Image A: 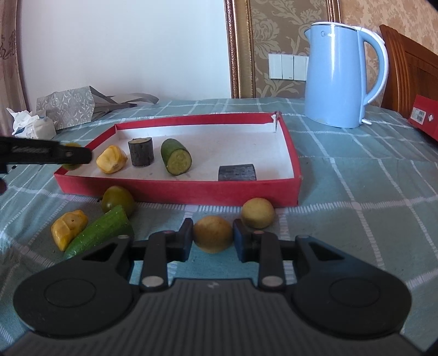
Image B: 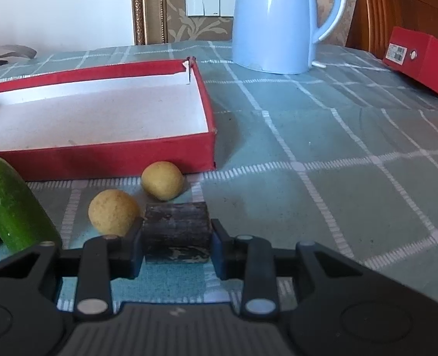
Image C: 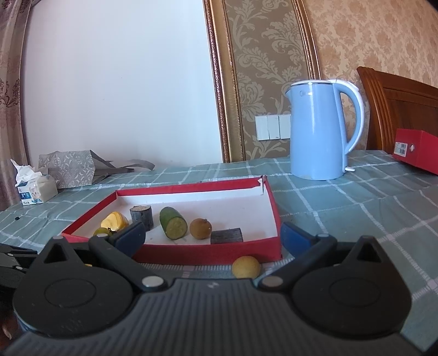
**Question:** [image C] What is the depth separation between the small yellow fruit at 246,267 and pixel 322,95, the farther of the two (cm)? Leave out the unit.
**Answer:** 21.0

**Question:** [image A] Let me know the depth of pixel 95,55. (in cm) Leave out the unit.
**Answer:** 71.9

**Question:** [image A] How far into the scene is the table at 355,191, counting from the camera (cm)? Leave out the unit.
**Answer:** 20.1

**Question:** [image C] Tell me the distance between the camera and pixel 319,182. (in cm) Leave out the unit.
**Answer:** 41.8

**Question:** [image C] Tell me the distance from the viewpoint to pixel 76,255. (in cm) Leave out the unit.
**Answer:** 6.1

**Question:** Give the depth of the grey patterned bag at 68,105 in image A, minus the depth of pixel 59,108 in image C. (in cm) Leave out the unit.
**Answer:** -33.6

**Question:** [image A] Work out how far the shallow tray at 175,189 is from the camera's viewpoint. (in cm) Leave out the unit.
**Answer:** 19.8

